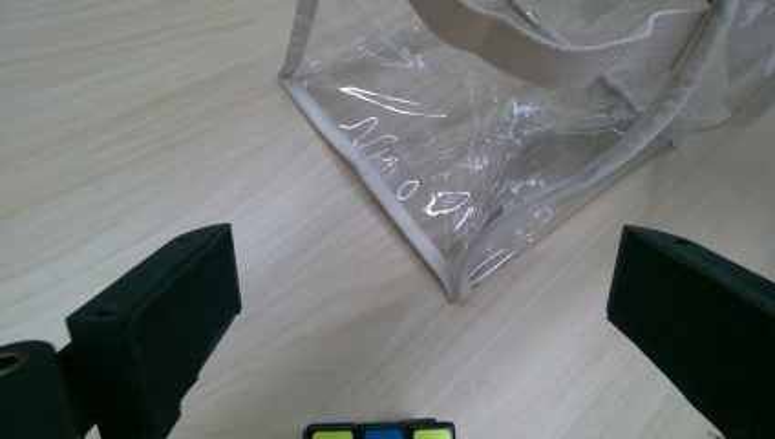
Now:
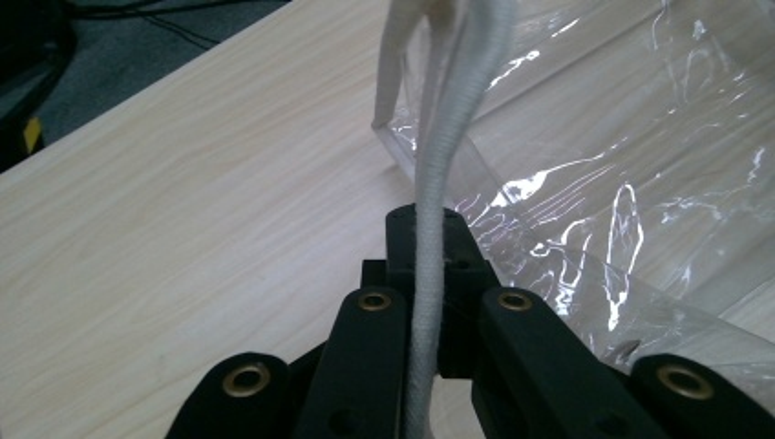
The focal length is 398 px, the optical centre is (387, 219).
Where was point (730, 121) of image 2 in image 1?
[535, 94]
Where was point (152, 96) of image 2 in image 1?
out of view
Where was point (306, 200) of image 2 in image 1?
[162, 118]
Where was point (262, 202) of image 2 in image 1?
[107, 116]
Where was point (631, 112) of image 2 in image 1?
[468, 79]
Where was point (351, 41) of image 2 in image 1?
out of view
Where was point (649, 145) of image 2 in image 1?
[481, 103]
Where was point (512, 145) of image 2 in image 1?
[373, 91]
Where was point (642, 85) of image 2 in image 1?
[475, 62]
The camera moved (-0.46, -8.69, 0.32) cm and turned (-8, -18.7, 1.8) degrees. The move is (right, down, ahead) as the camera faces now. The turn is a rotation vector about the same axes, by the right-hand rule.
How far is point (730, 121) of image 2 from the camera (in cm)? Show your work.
In image 1: (535, 94)
Lens distortion: small
Without the rotation = (535, 94) rotated by (8, 18.7, -1.8) degrees = (721, -15)
Shift in y = -15 - 121 = -136 px
Pixels from centre = -15 - 219 = -234 px
Depth = (focal length · move down - pixels from centre · move ahead) / shift = (398 · (-8.69) - (-234) · 0.32) / (-136) = (-3458.62 - (-74.88)) / (-136) = -3383.74 / (-136) = 24.9 cm
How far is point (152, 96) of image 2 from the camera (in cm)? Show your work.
In image 1: out of view, so can't triangulate
Estimated depth ≈ 33.0 cm
